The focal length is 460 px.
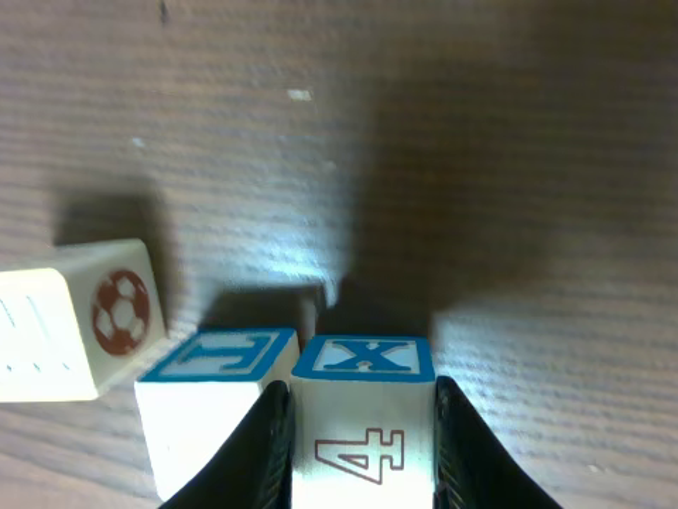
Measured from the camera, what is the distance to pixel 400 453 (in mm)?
86

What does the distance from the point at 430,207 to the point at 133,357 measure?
3.21 inches

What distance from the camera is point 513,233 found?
107 millimetres

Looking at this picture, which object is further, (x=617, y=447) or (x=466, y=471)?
(x=617, y=447)

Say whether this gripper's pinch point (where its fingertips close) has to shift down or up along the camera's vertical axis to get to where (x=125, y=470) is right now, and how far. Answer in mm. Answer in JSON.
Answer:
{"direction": "down", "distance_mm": 33}

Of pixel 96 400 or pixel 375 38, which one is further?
pixel 96 400

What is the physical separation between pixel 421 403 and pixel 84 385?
0.07 m

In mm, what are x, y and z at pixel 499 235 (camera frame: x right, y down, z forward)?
(38, -5, 108)

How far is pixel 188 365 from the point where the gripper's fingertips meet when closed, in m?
0.04

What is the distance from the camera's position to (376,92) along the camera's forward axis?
106 mm

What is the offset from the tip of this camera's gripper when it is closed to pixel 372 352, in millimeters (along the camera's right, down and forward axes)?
(4, -12, 8)

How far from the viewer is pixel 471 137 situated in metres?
0.10

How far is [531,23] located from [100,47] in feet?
0.34

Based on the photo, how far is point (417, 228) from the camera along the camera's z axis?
11.1cm

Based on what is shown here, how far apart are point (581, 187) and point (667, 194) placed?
0.02m

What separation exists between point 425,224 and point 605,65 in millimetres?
51

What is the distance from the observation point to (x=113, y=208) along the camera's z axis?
124 mm

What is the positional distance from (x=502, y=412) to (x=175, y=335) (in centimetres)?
9.1

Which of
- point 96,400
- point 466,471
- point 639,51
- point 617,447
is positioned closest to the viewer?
point 466,471

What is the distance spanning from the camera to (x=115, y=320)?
0.361 feet

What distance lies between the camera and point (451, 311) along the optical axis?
0.12 meters

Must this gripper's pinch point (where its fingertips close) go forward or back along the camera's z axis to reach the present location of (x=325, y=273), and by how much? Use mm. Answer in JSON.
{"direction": "forward", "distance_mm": 23}

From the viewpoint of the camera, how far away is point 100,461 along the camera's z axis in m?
0.14

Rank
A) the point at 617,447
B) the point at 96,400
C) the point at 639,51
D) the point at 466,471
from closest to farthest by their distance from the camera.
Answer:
the point at 466,471 → the point at 639,51 → the point at 617,447 → the point at 96,400

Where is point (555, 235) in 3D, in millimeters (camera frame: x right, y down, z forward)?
(51, -4, 106)

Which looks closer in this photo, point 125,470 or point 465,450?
point 465,450

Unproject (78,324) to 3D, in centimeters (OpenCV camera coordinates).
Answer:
(-5.6, 1.5, 9.9)
